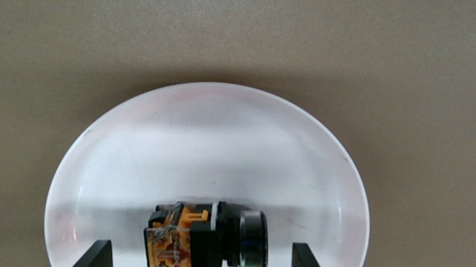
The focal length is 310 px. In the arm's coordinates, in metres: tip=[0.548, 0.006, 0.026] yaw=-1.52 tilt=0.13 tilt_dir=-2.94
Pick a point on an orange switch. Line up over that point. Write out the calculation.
Orange switch: at (205, 238)
Going straight down, the gripper lands at: (204, 249)
Error right in the picture: about 0.000 m
Error up in the picture: about 0.007 m
Picture right, in the arm's axes = (cos(yaw), sin(yaw)) = (cos(-1.52), sin(-1.52)) = (0.051, -0.999)
Picture up, in the arm's axes = (-sin(yaw), cos(yaw)) = (0.999, 0.051)
Move = error right * picture right + error up * picture up = 0.000 * (0.051, -0.999) + 0.007 * (0.999, 0.051) = (0.007, 0.000) m
Goal = tip + move = (0.548, 0.006) + (0.007, 0.000) = (0.555, 0.006) m
Length of the move = sqrt(0.007^2 + 0.000^2) = 0.007 m
Lined up to begin with (within 0.02 m)? 0.007 < 0.02, so yes
